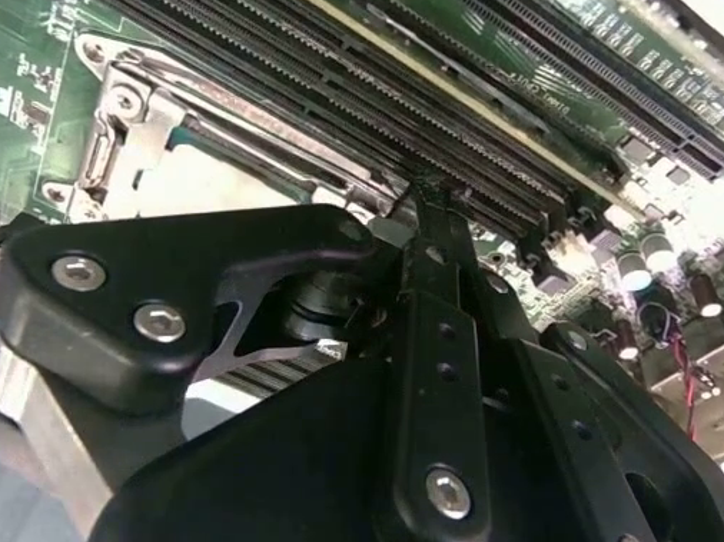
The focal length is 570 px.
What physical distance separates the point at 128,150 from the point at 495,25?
10.3 centimetres

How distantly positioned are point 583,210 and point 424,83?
0.170 ft

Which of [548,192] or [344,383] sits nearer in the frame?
[344,383]

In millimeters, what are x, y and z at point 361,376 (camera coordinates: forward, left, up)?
(83, 0, -15)

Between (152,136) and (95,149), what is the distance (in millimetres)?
20

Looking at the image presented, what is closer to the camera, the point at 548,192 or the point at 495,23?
the point at 495,23

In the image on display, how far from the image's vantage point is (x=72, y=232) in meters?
0.077

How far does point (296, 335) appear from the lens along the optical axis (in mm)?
109

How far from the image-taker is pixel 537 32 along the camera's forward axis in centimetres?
11.5

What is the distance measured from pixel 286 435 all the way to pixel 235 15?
10.3 centimetres

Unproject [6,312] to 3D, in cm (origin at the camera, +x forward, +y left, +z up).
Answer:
(7.0, 4.2, -0.5)

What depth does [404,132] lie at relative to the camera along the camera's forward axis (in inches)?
5.75

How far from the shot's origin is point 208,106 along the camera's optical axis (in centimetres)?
14.9

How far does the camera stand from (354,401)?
79 millimetres

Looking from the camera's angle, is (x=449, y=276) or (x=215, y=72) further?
(x=215, y=72)

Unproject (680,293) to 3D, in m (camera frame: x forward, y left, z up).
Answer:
(0.171, -0.099, -0.007)

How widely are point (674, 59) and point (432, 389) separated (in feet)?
0.338

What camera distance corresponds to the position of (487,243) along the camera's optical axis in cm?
17.3

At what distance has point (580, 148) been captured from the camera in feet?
0.467

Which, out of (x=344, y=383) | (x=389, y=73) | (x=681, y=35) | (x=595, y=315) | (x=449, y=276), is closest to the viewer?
(x=681, y=35)

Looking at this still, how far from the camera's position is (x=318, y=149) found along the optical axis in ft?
0.509

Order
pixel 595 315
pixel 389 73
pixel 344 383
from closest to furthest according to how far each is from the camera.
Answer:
1. pixel 344 383
2. pixel 389 73
3. pixel 595 315

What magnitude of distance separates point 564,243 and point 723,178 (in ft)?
0.150
